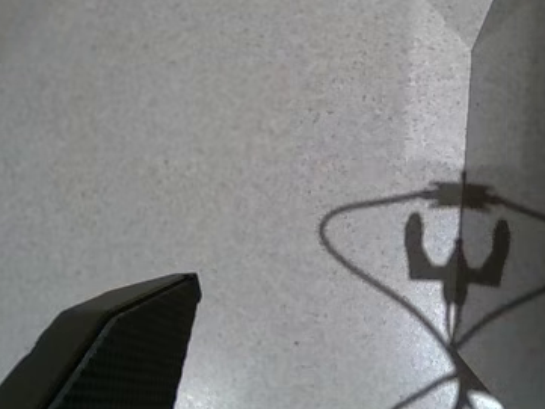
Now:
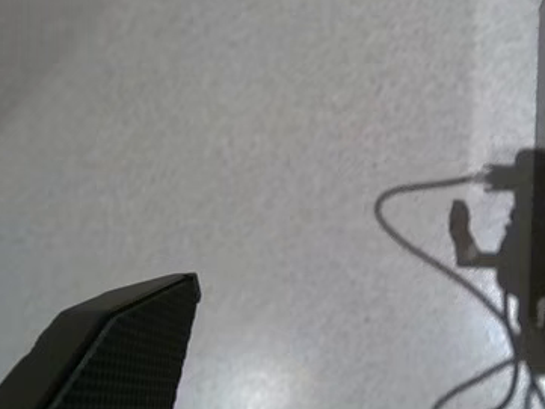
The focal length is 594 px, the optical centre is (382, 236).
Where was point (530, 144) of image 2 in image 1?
[458, 178]
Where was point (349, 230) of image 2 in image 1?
[281, 254]
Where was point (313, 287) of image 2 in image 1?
[243, 309]
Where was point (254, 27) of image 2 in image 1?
[194, 49]
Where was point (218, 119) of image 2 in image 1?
[153, 138]
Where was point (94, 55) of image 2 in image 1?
[26, 64]
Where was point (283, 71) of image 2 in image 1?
[221, 94]
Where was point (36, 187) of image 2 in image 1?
out of view
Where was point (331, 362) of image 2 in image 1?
[259, 385]
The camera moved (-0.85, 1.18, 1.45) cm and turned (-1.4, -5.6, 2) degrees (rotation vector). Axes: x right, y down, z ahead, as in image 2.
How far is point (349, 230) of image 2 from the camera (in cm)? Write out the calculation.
Match in image 1: (281, 254)
Lens distortion: small
With the camera's turn undone = (281, 254) rotated by (1.4, 5.6, -2) degrees = (340, 242)
Shift in y = 242 - 230 = 12 px
Pixels from centre = 242 - 236 = 6 px
Depth = (focal length × move down - pixels from centre × move ahead) / shift = (594 × 1.18 - 6 × 1.45) / 12 = (700.92 - 8.7) / 12 = 692.22 / 12 = 57.7 cm
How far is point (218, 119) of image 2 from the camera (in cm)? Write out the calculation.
Match in image 1: (153, 138)
Lens distortion: small
With the camera's turn undone = (153, 138) rotated by (1.4, 5.6, -2) degrees = (213, 133)
Shift in y = 133 - 119 = 14 px
Pixels from centre = 133 - 236 = -103 px
Depth = (focal length × move down - pixels from centre × move ahead) / shift = (594 × 1.18 - (-103) × 1.45) / 14 = (700.92 - (-149.35)) / 14 = 850.27 / 14 = 60.7 cm
